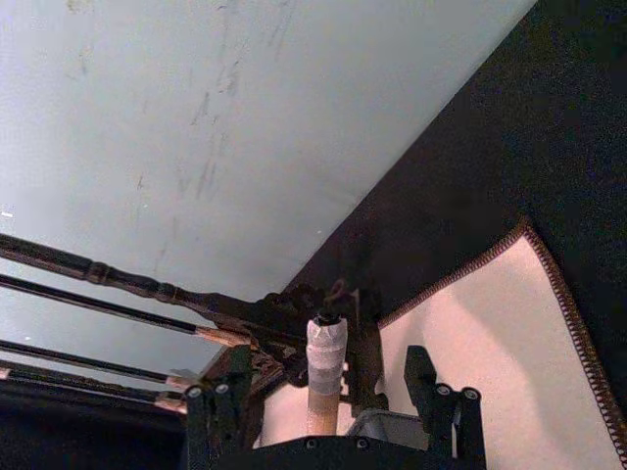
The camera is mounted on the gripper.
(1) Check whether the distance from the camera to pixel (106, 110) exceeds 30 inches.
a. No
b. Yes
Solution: a.
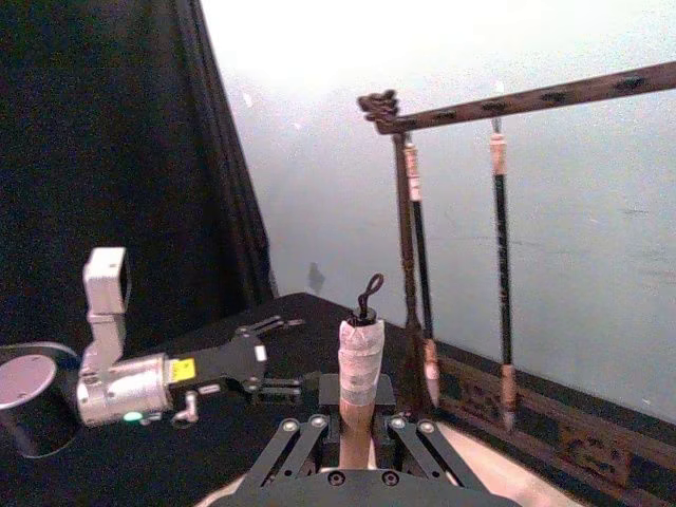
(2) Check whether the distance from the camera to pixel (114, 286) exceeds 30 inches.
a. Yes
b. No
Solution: b.
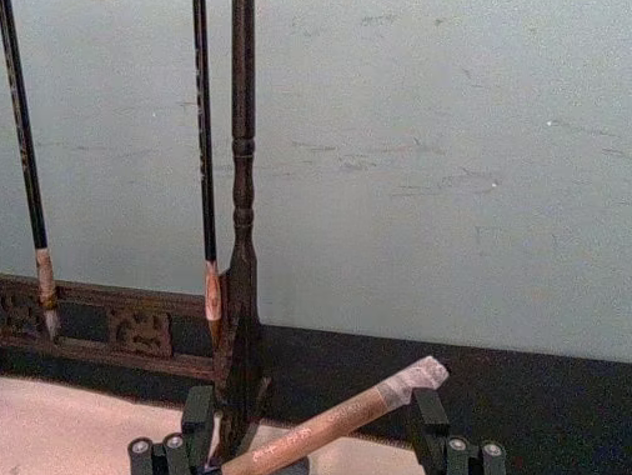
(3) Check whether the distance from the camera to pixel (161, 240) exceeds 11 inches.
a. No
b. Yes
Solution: b.
